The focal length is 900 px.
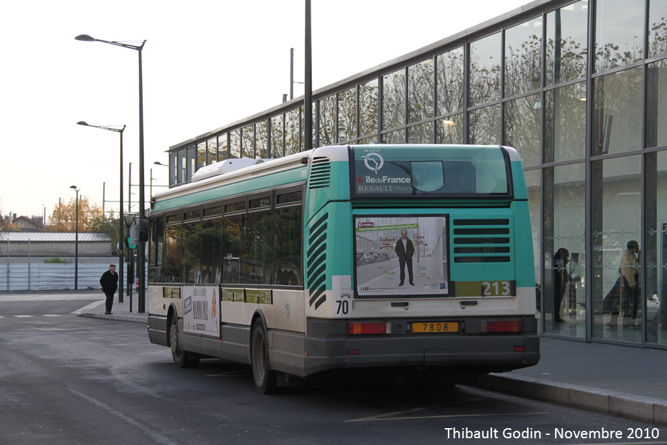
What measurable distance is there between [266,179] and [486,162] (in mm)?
2857

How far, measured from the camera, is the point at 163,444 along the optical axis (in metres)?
7.44

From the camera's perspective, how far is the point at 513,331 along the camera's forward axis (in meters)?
9.48

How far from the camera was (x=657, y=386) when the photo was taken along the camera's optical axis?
9914 mm

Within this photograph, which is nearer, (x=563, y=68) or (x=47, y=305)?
(x=563, y=68)

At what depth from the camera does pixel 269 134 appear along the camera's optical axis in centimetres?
3131

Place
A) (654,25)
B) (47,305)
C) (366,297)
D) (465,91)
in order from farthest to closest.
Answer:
1. (47,305)
2. (465,91)
3. (654,25)
4. (366,297)

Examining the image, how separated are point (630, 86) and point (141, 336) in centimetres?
1286

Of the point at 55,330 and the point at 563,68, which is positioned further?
the point at 55,330

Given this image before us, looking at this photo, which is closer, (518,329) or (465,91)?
(518,329)

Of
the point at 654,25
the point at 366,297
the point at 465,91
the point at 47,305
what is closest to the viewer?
the point at 366,297

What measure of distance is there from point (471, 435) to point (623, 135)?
9.57 metres

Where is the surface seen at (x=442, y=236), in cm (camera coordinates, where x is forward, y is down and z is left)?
(945, 15, -115)

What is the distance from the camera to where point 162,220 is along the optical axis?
15.8 metres

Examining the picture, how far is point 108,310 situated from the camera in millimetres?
32344

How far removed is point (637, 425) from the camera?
824 centimetres

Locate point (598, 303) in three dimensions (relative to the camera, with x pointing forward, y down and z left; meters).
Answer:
(16.31, 1.48, -4.82)

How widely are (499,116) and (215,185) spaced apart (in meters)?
8.09

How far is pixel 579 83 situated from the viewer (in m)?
16.8

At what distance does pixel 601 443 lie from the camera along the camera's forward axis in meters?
7.43

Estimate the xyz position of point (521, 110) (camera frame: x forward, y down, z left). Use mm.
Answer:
(18344, -2281, -3853)

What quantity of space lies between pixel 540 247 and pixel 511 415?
9323mm

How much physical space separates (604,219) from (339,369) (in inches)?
343
